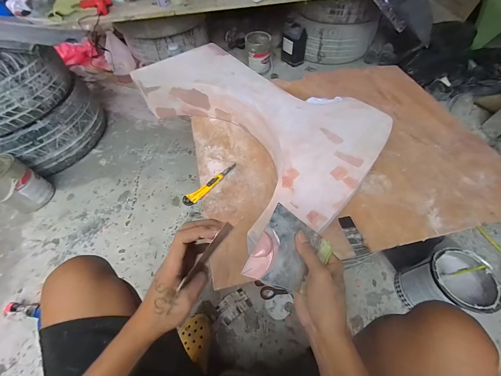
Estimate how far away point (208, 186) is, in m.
0.67
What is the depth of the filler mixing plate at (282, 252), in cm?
31.5
